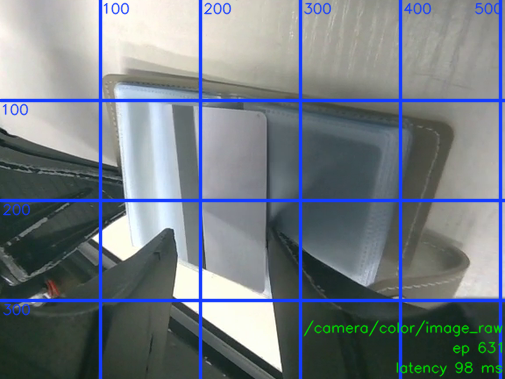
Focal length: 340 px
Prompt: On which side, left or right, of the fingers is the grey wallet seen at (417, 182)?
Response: right

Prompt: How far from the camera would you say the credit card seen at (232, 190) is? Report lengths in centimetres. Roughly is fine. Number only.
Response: 16

